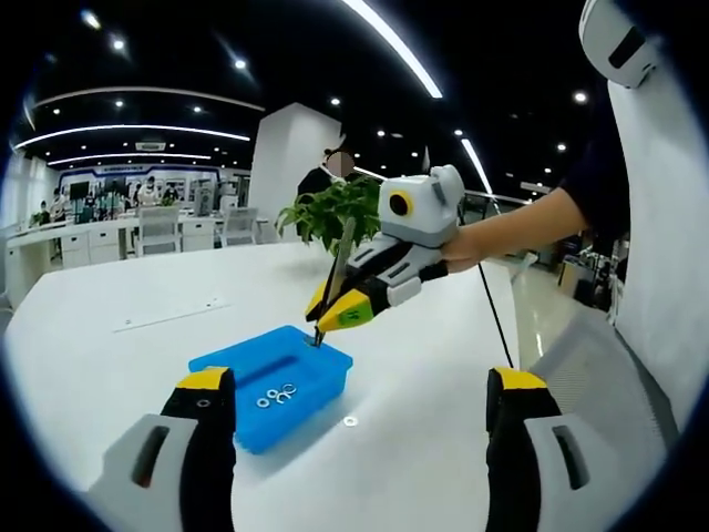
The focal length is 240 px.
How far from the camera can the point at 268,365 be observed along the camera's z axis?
0.292 m

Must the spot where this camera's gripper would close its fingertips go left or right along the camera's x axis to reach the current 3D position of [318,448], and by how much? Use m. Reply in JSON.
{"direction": "left", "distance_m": 0.045}

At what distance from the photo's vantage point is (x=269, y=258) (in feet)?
3.021

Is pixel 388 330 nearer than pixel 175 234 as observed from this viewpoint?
Yes

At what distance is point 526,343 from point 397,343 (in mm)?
2447

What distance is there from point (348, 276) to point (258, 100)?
14.062ft

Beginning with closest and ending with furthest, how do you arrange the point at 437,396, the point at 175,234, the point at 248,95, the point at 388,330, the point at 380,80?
the point at 437,396 < the point at 388,330 < the point at 175,234 < the point at 380,80 < the point at 248,95

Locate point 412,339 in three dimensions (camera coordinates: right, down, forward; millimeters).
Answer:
(103, 142, 429)

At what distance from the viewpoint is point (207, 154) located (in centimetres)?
436.1

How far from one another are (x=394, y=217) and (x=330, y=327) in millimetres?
124

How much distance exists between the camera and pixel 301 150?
10.526 feet

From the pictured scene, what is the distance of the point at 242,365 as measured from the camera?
25.7 cm

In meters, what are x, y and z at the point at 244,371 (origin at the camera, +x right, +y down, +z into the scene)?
(-0.152, 0.139, 0.259)

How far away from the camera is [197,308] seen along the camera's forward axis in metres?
0.409

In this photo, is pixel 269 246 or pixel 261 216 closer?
pixel 269 246

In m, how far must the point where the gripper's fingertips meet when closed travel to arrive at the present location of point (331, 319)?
0.079

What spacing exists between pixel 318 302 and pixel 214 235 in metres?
2.856

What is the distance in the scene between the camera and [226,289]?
0.537 m

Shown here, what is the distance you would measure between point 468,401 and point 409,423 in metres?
0.098

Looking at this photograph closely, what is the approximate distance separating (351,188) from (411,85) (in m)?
2.935

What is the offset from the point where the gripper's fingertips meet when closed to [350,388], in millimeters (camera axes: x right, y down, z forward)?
(-15, 105, 167)

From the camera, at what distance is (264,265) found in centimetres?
80.0

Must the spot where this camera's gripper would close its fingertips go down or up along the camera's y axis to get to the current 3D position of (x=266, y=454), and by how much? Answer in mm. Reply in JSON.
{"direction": "down", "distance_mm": 124}

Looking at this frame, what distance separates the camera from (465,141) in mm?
3523

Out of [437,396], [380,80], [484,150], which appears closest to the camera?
[437,396]

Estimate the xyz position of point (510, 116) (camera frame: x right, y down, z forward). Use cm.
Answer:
(231.7, -229.7, 248.2)

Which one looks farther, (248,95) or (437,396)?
(248,95)
